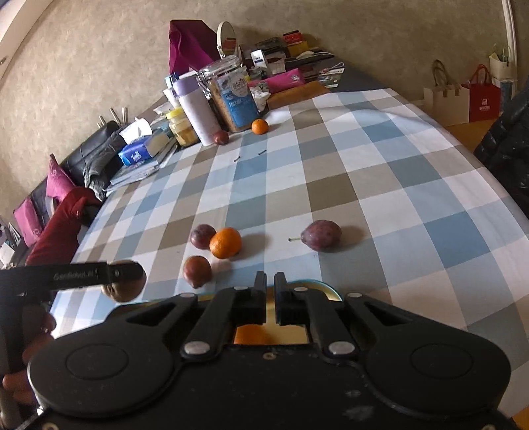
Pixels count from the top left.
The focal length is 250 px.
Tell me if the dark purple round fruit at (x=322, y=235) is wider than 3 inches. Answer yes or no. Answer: no
